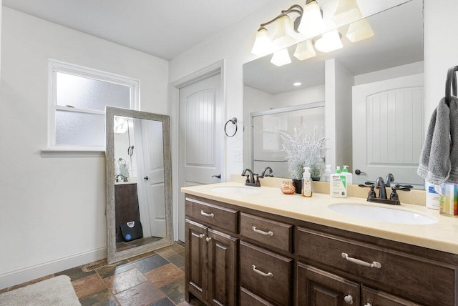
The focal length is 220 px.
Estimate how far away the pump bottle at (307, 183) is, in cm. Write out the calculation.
Opposite edges: (307, 166), (307, 197)
Physical span ≈ 20.3 cm
Span in pixels = 197 − 166 = 31 px
Distance = focal length × physical span / span in pixels = 220 × 20.3 / 31 = 144.1 cm
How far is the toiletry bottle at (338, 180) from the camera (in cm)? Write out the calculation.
Opposite edges: (337, 166), (338, 197)
Physical span ≈ 19.8 cm
Span in pixels = √((338 − 337)² + (197 − 166)²) = 31 px
Distance = focal length × physical span / span in pixels = 220 × 19.8 / 31 = 140.5 cm
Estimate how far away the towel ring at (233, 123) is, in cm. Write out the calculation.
Opposite edges: (232, 118), (231, 137)
Physical span ≈ 19.8 cm
Span in pixels = √((232 − 231)² + (137 − 118)²) = 19 px
Distance = focal length × physical span / span in pixels = 220 × 19.8 / 19 = 229.3 cm
